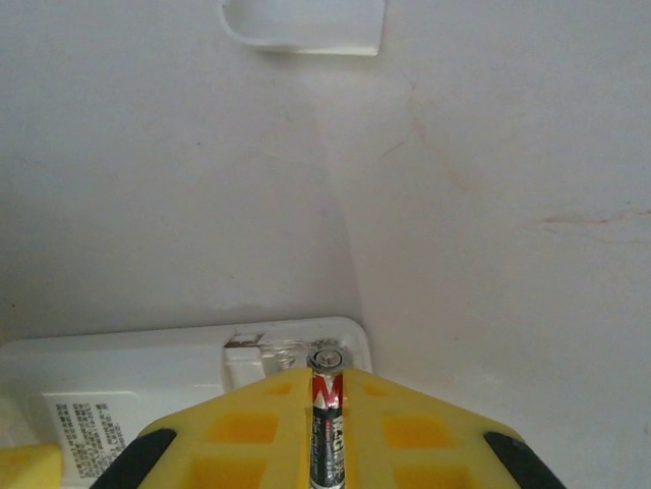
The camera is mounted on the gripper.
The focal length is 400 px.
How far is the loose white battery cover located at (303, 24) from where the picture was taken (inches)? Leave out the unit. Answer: 3.8
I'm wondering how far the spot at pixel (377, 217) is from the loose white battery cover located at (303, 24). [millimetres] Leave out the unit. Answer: 50
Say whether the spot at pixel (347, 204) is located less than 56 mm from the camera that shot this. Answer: No.
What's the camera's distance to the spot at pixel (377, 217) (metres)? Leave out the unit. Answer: 0.103
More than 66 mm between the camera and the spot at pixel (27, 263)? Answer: Yes.
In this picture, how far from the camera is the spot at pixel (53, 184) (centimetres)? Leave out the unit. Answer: 12.2
